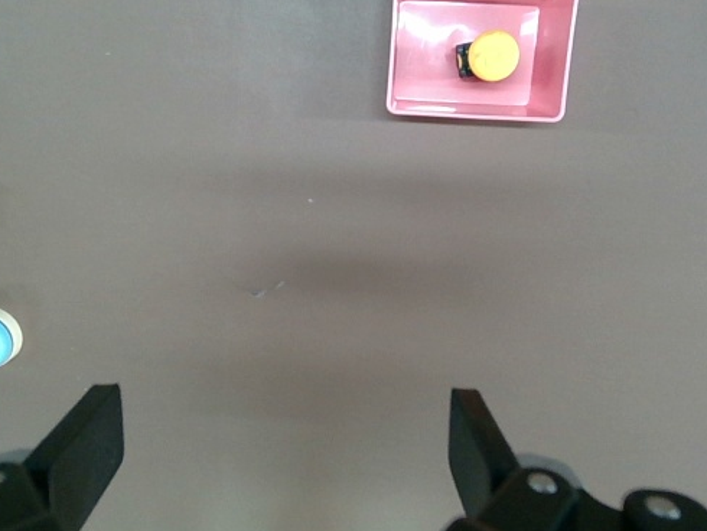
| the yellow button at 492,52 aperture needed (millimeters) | 39 |
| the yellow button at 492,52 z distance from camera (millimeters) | 435 |
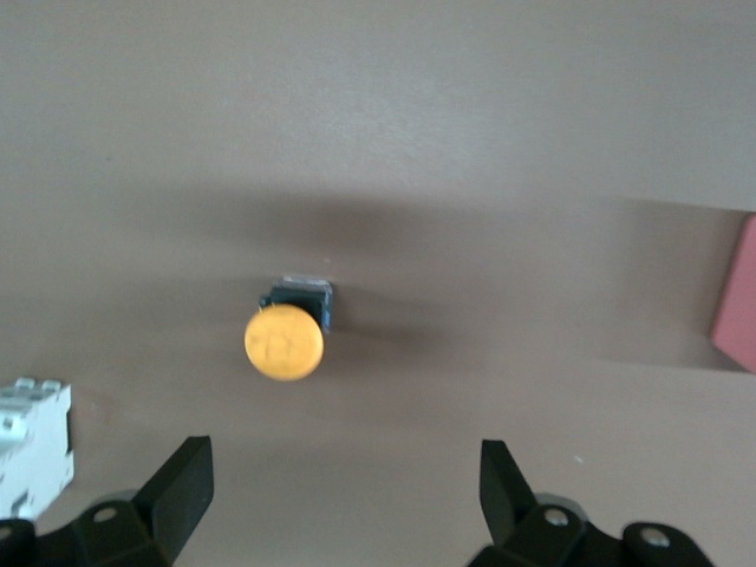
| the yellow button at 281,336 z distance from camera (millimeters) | 228 |
